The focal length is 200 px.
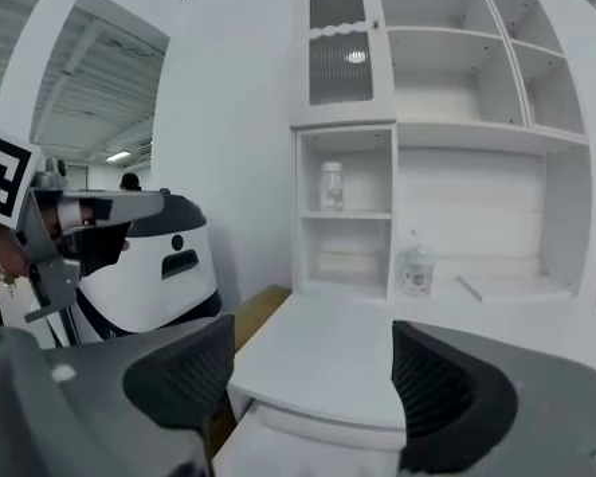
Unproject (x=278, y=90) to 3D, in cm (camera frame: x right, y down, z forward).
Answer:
(-9.2, -64.2, 75.7)

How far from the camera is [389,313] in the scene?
1.543 ft

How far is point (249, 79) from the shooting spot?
0.795 meters

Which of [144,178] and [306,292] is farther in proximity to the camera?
[144,178]

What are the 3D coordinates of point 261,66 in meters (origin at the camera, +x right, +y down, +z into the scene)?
(-0.184, -0.801, 0.762)

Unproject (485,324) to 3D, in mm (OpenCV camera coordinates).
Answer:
(436, 212, 352)

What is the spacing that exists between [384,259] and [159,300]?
780mm

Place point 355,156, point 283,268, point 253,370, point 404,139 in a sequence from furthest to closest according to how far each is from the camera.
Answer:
point 283,268 > point 355,156 > point 404,139 > point 253,370

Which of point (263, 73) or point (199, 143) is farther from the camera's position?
point (199, 143)

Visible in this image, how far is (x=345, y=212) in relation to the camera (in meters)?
0.534

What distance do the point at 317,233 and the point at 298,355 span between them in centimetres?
47.0

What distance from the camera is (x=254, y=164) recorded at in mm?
856

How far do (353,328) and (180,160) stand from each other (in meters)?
1.175

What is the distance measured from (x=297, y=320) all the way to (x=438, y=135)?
2.123 feet

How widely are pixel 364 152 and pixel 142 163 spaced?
5.723 metres

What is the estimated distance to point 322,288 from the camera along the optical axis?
0.636 metres

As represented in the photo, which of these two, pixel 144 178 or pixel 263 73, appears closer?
pixel 263 73

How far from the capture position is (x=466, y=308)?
436 mm

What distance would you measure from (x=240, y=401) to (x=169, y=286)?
43.2 cm

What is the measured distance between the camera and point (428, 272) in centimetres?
51.8

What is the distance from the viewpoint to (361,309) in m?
0.503

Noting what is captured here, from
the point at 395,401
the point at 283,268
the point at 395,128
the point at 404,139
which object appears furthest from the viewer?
the point at 283,268

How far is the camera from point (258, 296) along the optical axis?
0.757 m
